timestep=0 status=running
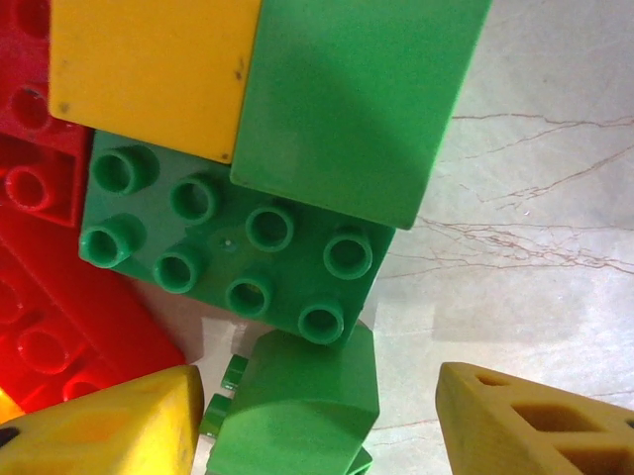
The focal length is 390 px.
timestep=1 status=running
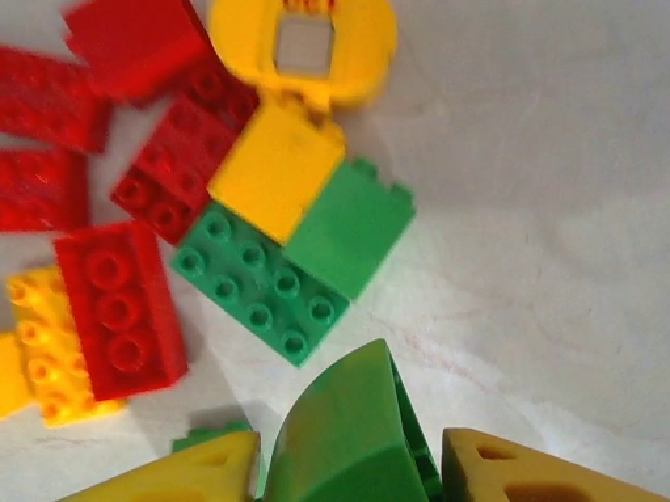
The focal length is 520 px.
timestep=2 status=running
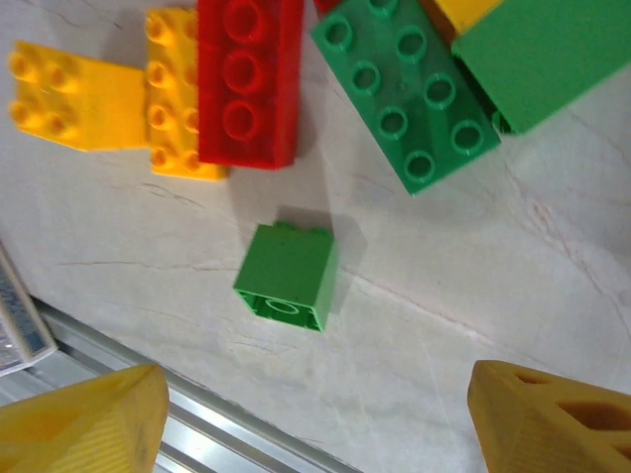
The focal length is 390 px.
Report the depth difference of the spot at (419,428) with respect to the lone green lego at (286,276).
It's 1.1 inches deeper.
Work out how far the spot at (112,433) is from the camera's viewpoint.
Somewhere near 2.7 inches.
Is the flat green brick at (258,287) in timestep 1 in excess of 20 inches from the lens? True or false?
false
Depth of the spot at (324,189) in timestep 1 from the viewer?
Roughly 6.9 inches.
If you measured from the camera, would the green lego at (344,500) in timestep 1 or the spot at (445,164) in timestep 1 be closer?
Should be the green lego at (344,500) in timestep 1.
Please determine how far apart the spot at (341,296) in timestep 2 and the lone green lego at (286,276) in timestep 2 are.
Close to 1.3 inches.
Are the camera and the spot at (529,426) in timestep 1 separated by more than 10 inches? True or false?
false
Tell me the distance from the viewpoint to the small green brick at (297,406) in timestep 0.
Approximately 3.0 inches.
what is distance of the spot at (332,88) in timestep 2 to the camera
Maybe 5.7 inches.
